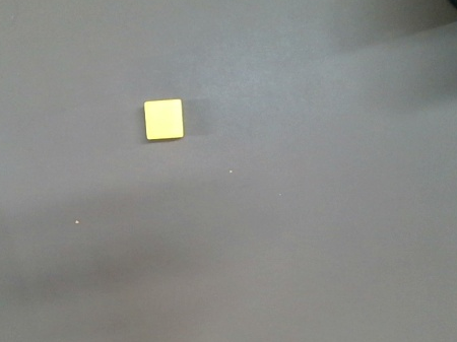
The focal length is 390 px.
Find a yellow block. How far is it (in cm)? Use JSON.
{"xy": [164, 115], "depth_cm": 52.2}
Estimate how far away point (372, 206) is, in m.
0.587
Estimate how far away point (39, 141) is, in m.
0.579
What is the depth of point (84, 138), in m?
0.576
